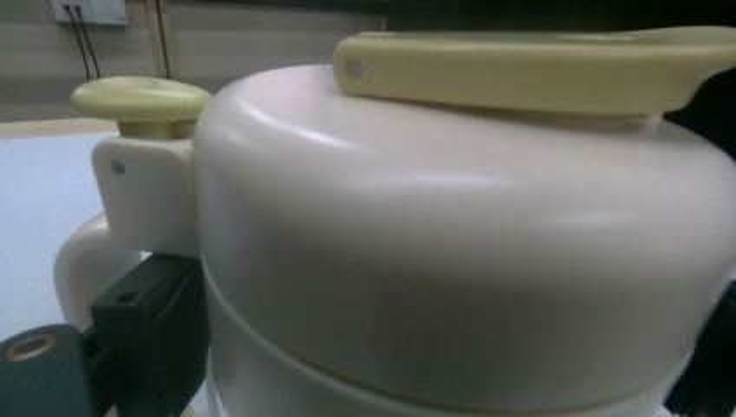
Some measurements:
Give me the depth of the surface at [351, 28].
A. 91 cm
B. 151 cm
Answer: B.
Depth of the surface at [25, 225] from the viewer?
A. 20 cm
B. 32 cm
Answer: A.
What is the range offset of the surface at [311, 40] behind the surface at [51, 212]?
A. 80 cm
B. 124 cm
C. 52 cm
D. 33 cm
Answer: B.
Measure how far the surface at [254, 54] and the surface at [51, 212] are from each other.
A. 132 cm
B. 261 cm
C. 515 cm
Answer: A.
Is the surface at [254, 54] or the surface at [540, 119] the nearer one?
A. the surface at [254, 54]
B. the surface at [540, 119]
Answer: B.
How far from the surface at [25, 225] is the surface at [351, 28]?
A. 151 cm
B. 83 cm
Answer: A.
